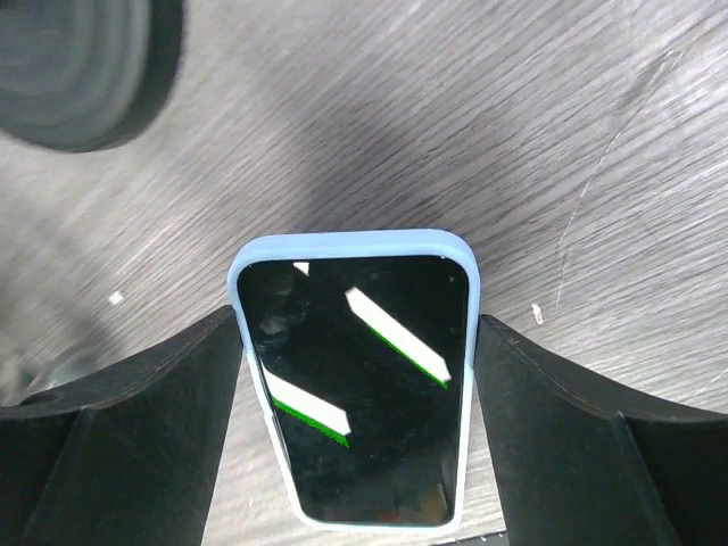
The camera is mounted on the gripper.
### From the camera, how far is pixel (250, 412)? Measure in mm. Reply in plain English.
The range from the camera to pixel (250, 412) is 217 millimetres.

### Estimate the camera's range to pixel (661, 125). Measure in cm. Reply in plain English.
Looking through the camera, pixel (661, 125) is about 12.4 centimetres away.

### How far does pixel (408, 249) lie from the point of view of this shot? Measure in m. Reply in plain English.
Pixel (408, 249) appears at a camera distance of 0.123 metres.

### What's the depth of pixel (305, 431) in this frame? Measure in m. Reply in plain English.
In this image, the depth of pixel (305, 431) is roughly 0.159 metres.

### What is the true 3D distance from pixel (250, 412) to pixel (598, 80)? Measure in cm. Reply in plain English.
In the real scene, pixel (250, 412) and pixel (598, 80) are separated by 19.6 centimetres, point to point.

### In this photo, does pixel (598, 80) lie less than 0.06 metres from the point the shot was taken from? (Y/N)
N

